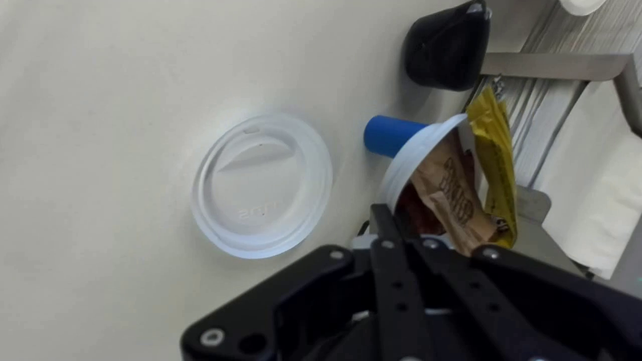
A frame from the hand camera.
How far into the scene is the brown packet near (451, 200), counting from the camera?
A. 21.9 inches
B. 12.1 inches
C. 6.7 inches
C. 6.7 inches
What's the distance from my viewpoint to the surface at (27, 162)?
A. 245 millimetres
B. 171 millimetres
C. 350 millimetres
B. 171 millimetres
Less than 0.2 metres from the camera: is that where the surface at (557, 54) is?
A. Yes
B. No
B. No
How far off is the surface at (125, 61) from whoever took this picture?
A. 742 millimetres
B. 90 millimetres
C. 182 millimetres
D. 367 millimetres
C. 182 millimetres
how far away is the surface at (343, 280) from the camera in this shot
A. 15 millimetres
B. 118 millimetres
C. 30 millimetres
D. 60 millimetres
B. 118 millimetres
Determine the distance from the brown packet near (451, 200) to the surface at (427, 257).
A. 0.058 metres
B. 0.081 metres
A. 0.058 metres
